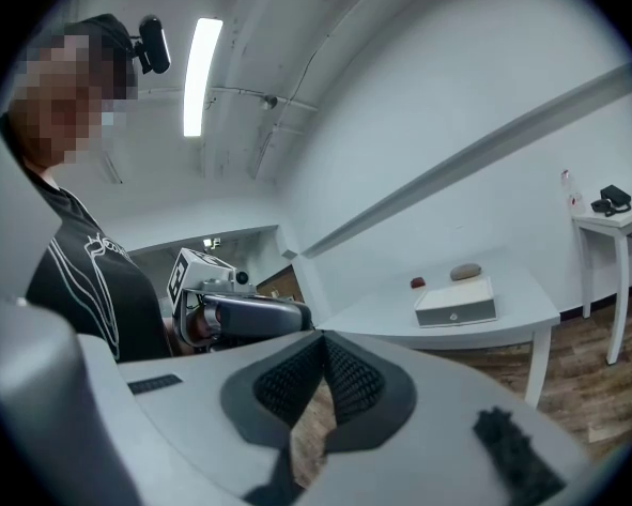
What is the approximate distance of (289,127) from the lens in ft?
6.41

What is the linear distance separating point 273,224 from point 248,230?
436 mm

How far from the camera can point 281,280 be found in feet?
13.46

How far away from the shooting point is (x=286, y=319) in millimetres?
121

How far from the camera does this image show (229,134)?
1.87 m

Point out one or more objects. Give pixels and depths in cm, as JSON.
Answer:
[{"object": "box", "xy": [458, 301], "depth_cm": 35.5}]

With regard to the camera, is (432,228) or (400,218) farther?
(400,218)

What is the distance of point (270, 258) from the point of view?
4.26 m

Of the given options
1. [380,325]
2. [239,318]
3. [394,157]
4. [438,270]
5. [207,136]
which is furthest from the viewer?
[207,136]

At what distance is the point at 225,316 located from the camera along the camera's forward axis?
12.6 centimetres

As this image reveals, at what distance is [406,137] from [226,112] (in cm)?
202.8

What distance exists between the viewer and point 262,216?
270.3 cm

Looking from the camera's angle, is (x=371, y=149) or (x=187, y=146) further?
(x=187, y=146)

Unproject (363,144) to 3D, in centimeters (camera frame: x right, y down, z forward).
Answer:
(45.4, -106.5, 136.9)

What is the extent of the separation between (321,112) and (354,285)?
230.5cm

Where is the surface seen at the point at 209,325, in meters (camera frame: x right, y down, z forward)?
(-0.107, 0.073, 0.139)

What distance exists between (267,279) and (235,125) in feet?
13.32

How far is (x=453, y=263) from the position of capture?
3.224 ft
